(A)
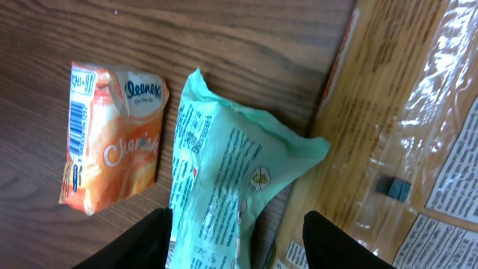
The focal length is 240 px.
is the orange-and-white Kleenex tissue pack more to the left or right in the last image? left
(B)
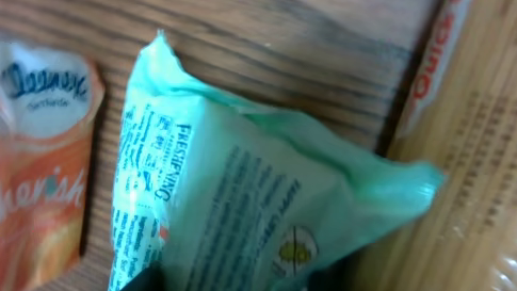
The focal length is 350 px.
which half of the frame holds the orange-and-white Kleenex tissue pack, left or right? left
